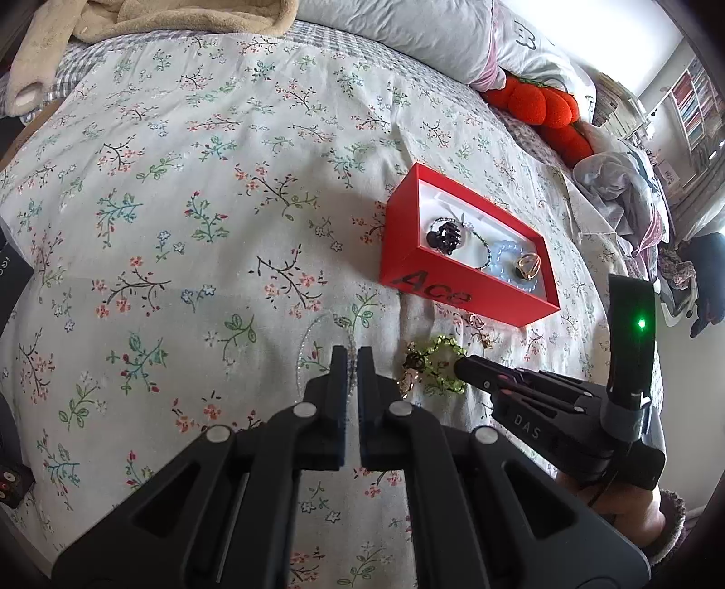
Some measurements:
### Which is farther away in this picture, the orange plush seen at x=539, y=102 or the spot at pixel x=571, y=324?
The orange plush seen at x=539, y=102

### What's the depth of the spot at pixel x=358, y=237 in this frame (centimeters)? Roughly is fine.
About 24cm

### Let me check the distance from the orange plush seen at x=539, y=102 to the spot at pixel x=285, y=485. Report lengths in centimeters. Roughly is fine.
About 94cm

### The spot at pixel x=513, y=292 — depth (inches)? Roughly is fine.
About 8in

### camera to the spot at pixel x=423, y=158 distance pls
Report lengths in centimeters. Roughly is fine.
About 33cm

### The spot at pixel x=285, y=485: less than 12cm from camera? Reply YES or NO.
YES

